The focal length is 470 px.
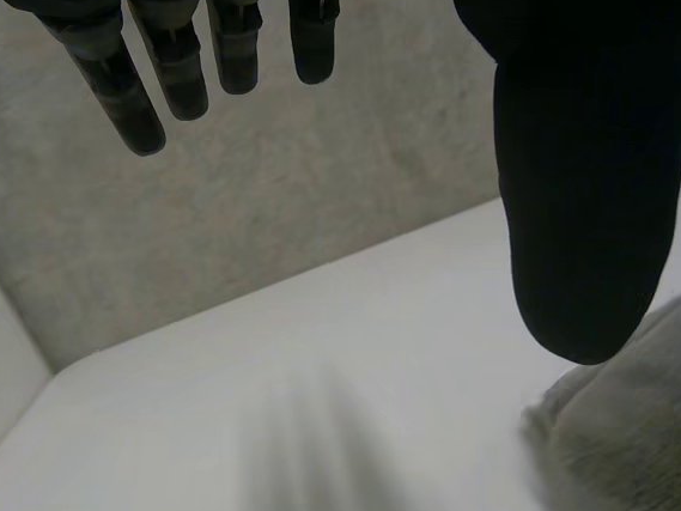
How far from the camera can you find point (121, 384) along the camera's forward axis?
21.36 inches

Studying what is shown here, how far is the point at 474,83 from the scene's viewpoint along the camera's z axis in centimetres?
68.2

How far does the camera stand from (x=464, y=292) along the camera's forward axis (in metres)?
0.475

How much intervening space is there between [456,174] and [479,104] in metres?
0.104

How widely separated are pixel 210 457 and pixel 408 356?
0.585ft

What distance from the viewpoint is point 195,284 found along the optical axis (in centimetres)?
68.3

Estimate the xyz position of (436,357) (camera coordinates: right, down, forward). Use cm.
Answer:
(7.8, 8.3, 38.3)

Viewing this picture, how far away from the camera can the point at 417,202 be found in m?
0.714

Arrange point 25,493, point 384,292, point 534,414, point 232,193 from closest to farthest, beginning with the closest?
1. point 534,414
2. point 25,493
3. point 384,292
4. point 232,193

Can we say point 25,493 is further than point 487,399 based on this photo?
Yes

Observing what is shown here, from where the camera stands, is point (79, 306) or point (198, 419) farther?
point (79, 306)

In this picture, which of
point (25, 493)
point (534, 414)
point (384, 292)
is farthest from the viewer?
point (384, 292)

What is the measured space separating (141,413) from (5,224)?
35.6 centimetres

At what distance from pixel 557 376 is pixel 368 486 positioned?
0.478 ft

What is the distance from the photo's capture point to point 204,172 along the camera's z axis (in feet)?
2.115

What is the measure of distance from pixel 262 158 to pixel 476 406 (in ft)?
1.510

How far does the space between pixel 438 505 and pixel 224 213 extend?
1.658 ft

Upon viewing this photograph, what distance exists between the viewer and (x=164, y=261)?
66.6 cm

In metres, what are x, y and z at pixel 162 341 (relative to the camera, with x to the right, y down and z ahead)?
(-0.241, 0.117, 0.628)

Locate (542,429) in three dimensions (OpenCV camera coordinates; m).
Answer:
(0.119, 0.102, 0.277)

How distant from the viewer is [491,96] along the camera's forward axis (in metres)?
0.690

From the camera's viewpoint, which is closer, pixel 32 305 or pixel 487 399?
pixel 487 399

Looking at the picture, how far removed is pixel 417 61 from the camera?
2.161ft
